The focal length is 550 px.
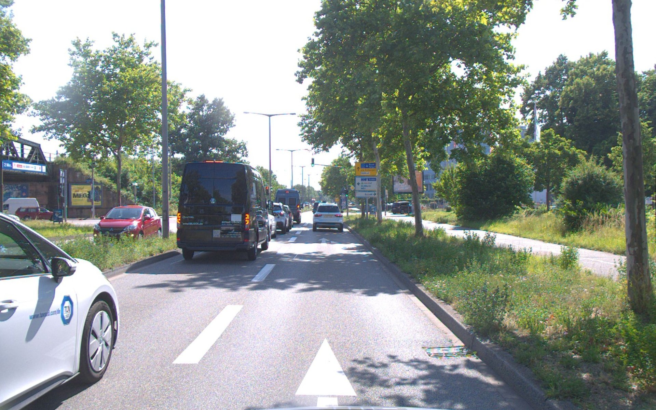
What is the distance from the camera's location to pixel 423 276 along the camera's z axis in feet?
33.7

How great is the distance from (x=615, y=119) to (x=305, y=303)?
249 feet

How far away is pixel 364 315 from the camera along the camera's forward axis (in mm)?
7875

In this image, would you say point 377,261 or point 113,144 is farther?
point 113,144

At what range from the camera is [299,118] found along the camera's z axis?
4945 cm

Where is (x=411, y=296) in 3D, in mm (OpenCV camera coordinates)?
(1341, 1557, 9489)

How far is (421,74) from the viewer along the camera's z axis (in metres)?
17.6

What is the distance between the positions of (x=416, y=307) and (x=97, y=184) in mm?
69113

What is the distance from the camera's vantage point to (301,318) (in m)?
7.56

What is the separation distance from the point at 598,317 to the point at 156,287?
7496 millimetres

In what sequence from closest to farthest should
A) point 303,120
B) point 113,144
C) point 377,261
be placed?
point 377,261, point 113,144, point 303,120

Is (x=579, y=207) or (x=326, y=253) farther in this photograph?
(x=579, y=207)

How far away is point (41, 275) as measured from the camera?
3795 mm

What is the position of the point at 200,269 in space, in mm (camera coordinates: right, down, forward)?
(-3139, 1523, 13046)

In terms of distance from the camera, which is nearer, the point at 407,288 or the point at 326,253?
the point at 407,288

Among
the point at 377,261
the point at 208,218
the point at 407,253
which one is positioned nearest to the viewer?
the point at 407,253

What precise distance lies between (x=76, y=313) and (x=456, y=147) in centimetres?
1643

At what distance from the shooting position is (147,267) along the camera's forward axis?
1336 cm

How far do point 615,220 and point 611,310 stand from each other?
17840 mm

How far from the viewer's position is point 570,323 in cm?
599

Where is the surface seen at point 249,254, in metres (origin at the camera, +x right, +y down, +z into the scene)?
(-2.29, 1.38, 15.16)

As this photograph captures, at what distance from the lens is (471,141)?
63.4 ft

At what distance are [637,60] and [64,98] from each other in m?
38.4
